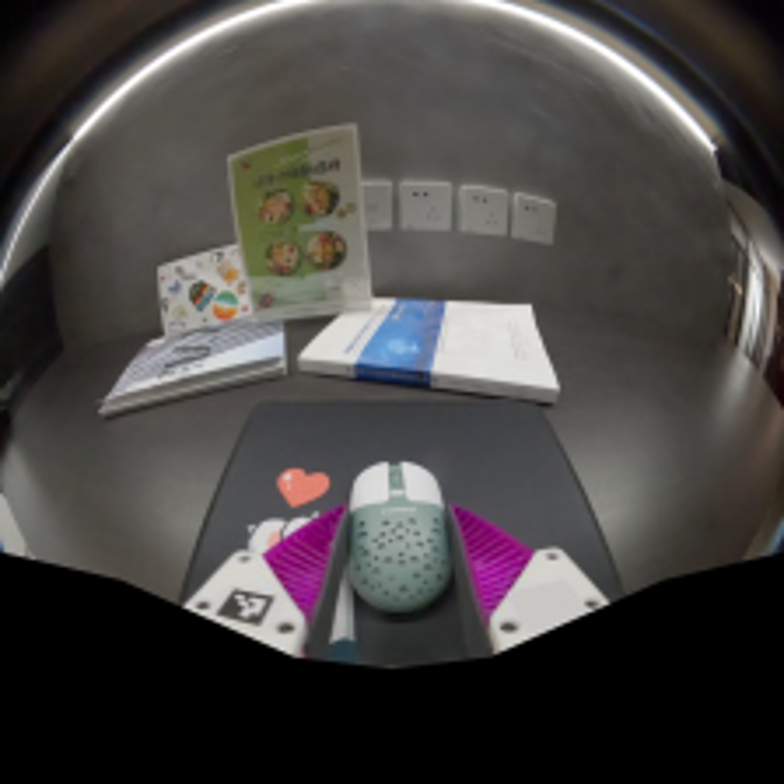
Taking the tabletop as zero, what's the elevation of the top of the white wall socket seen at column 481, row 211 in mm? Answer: 218mm
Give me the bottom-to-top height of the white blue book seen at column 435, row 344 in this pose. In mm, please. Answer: 32mm
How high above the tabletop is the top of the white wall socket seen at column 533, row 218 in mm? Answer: 217mm
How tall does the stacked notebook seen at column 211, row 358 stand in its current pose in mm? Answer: 22mm
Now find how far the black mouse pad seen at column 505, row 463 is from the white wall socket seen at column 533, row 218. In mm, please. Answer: 443mm
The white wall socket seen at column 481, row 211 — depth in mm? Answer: 434mm
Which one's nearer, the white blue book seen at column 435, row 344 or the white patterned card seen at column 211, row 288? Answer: The white blue book
